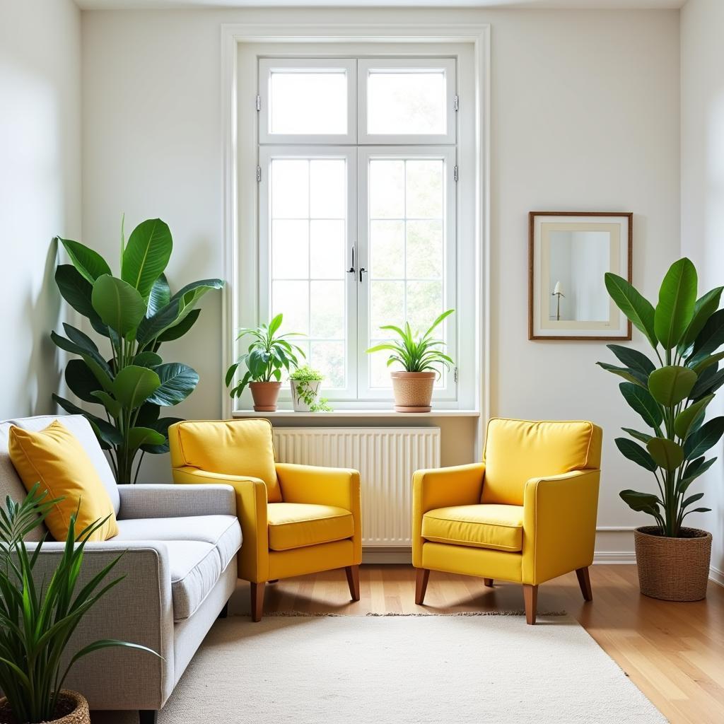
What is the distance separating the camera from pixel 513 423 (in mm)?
3707

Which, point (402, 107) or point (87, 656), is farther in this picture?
point (402, 107)

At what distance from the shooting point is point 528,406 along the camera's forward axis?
4.17 meters

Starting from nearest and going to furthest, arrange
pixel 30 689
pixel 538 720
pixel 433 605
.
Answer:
1. pixel 30 689
2. pixel 538 720
3. pixel 433 605

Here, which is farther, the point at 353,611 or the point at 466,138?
the point at 466,138

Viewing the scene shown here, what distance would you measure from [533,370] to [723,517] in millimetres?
1194

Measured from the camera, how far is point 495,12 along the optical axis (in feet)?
13.6

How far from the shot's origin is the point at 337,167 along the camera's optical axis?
4.32 m

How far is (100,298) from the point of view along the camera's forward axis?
3383 mm

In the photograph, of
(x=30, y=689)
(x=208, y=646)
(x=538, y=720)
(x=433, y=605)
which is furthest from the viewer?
(x=433, y=605)

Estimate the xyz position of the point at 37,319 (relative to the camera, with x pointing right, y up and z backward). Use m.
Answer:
(-1.53, 0.20, -3.54)

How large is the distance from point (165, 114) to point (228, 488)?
2.20 meters

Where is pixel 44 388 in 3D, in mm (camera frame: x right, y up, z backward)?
(-1534, -128, -3637)

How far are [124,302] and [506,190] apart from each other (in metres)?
2.14

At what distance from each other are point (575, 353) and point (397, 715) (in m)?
2.43

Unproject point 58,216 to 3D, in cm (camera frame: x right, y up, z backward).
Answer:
(-153, 73, -379)

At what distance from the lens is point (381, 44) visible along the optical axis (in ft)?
13.9

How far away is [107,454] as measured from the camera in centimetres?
405

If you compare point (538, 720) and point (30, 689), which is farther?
point (538, 720)

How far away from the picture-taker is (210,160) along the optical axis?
4141mm

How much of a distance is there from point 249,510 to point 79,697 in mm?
1307

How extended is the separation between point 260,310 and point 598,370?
6.33 feet

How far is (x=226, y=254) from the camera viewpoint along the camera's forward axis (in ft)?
13.5
